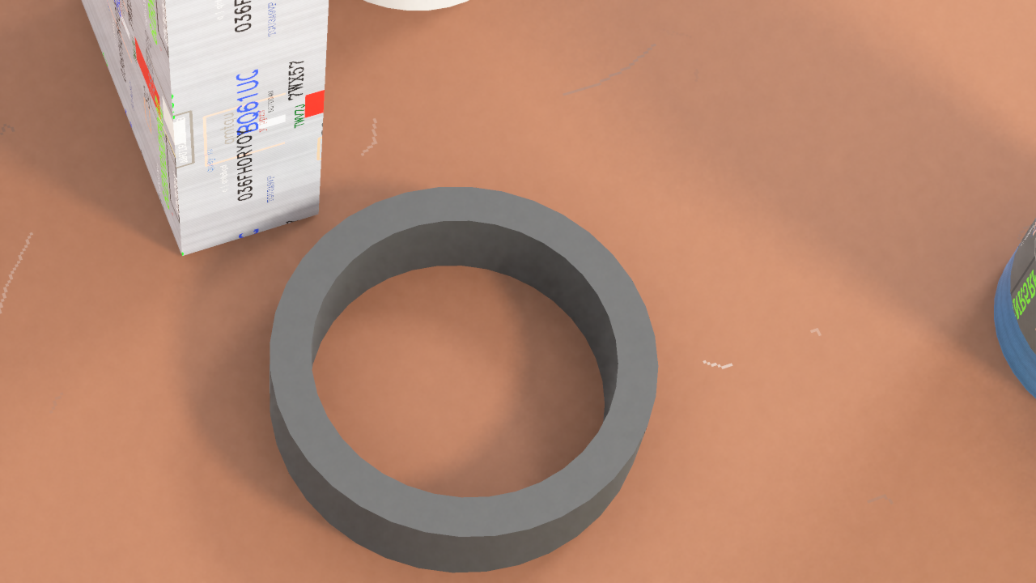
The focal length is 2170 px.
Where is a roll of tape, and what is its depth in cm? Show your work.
Pixel: (503, 248)
Endpoints: (269, 379), (656, 379)
Apparent size = 656 - 269 = 387 px
Physical size: about 9.5 cm
Distance from the camera = focal length * physical size / apparent size = 2170 * 9.5 / 387 = 53.3 cm
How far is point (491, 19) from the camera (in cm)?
61.3
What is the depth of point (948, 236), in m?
0.59
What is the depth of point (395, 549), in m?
0.53
